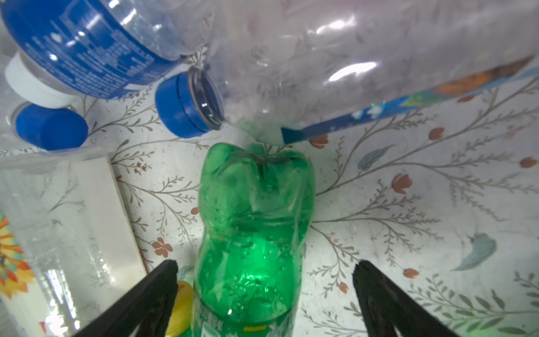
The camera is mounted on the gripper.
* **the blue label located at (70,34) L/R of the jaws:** left
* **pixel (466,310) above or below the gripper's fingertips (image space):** below
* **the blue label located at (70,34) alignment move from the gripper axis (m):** left by 0.085; up by 0.098
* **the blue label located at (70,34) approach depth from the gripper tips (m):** 0.036
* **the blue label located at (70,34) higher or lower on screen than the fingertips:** higher
